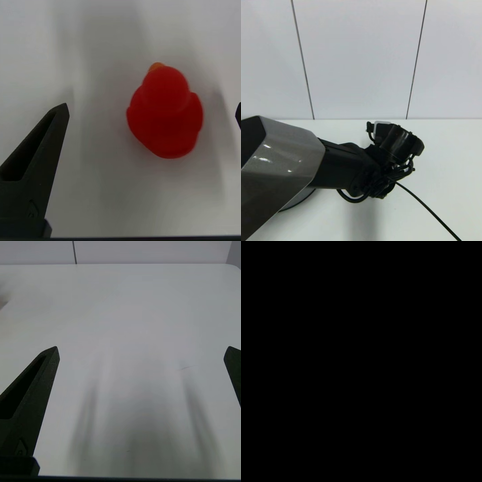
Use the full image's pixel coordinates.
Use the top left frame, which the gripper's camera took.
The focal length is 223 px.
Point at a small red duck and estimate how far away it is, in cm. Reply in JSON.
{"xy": [164, 113], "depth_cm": 11.6}
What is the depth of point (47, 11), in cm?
17.0
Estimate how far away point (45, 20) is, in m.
0.17
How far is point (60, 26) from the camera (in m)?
0.17
